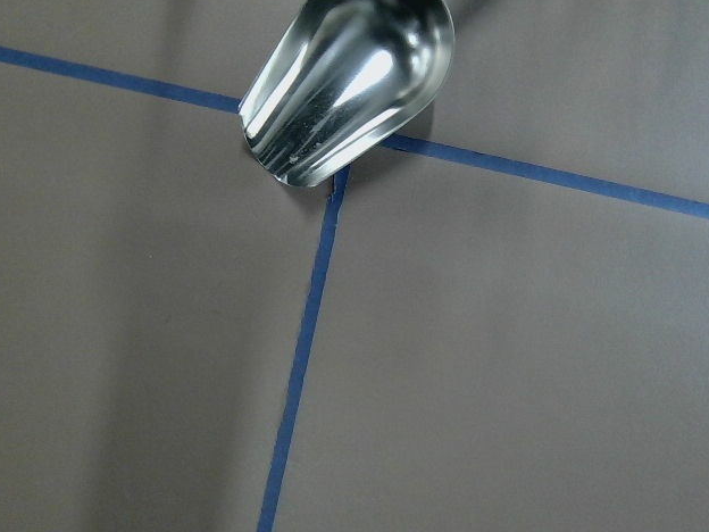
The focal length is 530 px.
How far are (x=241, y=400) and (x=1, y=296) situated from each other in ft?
0.571

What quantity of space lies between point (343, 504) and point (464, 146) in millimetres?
258

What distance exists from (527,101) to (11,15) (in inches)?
13.83

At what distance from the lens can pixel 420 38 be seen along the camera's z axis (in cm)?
32.9

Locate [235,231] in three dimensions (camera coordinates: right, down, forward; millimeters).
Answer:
(-80, -23, 355)

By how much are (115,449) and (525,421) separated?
28.0 cm

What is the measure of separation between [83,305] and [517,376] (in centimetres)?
29.8

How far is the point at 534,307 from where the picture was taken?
36.2 centimetres

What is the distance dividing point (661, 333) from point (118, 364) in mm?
373

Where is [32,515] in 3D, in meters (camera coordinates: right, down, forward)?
(-0.217, 0.168, 0.351)

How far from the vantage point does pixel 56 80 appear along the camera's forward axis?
349 mm

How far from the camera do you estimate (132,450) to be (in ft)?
1.160

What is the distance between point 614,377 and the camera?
365mm

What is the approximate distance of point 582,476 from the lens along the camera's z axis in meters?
0.364

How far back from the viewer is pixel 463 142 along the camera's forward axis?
35.9 cm

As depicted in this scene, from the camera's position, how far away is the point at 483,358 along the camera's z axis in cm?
36.1

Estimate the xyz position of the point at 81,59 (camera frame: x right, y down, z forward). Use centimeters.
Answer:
(-18.2, -13.8, 35.0)

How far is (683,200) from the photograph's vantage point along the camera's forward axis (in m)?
0.365
